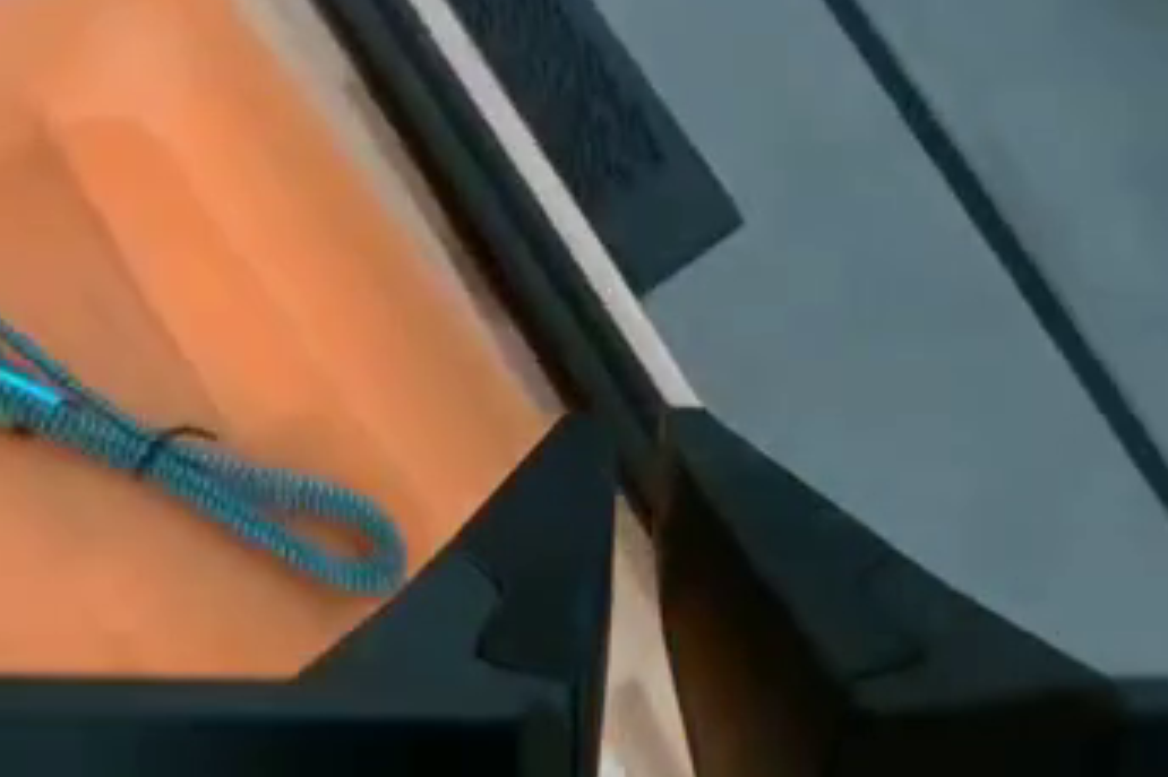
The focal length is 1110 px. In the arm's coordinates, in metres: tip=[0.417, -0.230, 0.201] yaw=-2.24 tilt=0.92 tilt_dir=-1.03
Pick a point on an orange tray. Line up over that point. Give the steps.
Orange tray: at (59, 144)
Spot straight below the gripper: (225, 676)
Offset right in the picture ≈ -0.063 m
Offset up in the picture ≈ 0.127 m
Picture right, in the arm's axes = (cos(yaw), sin(yaw)) = (cos(-2.24), sin(-2.24)) = (-0.620, -0.784)
Picture up, in the arm's axes = (-sin(yaw), cos(yaw)) = (0.784, -0.620)
Move = offset right × picture right + offset up × picture up = -0.063 × (-0.620, -0.784) + 0.127 × (0.784, -0.620) = (0.139, -0.029) m
Goal = tip + move = (0.417, -0.230) + (0.139, -0.029) = (0.556, -0.259) m
Length of the move = √(0.139² + (-0.029)²) = 0.142 m
Lined up before the move (within 0.02 m)? 0.142 ≥ 0.02, so no
